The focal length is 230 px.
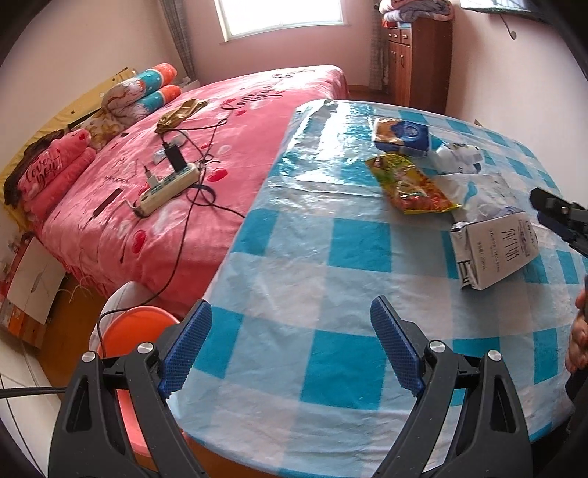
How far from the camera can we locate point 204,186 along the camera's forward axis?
0.47m

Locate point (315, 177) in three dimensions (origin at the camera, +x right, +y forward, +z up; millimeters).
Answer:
(29, 258, 74)

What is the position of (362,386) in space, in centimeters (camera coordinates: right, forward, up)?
(4.9, 12.4, -10.0)

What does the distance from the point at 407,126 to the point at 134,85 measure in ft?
6.31

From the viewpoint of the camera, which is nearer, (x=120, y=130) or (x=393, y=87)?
(x=120, y=130)

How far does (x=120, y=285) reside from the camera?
46.4 centimetres

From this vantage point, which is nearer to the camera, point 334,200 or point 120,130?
point 334,200

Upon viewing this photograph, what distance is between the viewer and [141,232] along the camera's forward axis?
410 millimetres

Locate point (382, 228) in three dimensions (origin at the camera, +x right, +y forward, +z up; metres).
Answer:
(0.087, 0.202, 0.011)

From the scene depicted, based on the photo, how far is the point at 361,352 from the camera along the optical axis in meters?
0.14

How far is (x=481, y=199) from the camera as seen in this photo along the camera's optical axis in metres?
0.18

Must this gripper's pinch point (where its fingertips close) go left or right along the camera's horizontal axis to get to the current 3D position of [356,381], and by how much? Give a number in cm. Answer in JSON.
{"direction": "right", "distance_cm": 4.5}

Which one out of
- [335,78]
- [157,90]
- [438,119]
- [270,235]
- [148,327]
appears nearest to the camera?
[270,235]

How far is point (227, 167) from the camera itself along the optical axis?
498mm

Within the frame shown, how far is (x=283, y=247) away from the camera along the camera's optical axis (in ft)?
0.67

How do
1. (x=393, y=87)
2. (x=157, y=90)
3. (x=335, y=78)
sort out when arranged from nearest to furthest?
(x=335, y=78) → (x=157, y=90) → (x=393, y=87)

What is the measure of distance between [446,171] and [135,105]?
2039mm

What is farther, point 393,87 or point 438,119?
point 393,87

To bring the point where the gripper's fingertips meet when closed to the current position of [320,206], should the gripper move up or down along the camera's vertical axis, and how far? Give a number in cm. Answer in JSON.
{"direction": "up", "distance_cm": 6.9}

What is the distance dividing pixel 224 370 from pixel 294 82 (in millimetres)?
1199

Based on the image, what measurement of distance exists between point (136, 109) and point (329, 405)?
6.759 feet

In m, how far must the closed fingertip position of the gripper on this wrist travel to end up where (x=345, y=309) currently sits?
0.06

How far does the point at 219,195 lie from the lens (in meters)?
0.43

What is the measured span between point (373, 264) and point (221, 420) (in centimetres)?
17.4

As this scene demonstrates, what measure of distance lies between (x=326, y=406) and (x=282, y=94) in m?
0.97

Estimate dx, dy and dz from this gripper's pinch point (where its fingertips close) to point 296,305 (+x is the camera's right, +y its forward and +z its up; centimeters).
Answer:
(0.5, 3.8, -1.5)

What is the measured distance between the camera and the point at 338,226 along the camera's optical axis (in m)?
0.21
